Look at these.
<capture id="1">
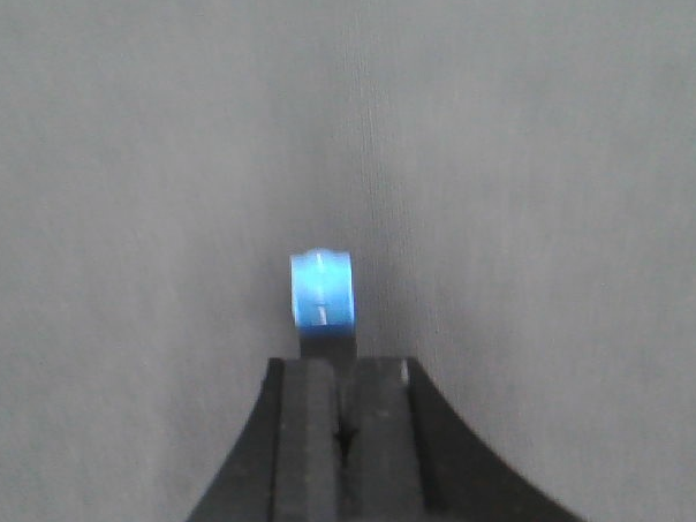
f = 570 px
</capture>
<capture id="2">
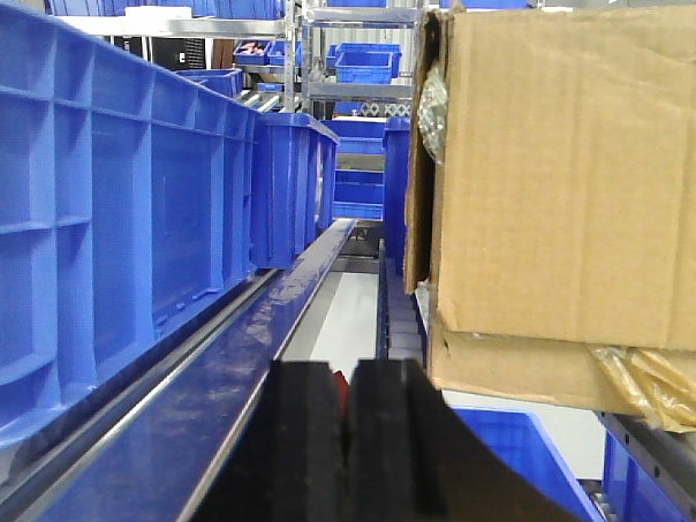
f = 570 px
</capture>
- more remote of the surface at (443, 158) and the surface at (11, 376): The surface at (443, 158)
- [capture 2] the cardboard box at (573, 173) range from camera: 26.7cm
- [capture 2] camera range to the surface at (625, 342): 27.3cm
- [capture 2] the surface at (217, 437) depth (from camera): 28.5cm
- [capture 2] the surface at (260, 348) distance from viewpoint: 39.8cm
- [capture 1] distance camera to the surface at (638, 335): 32.6cm
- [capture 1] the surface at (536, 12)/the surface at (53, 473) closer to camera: The surface at (53, 473)
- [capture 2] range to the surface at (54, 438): 25.2cm
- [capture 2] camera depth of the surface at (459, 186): 27.6cm
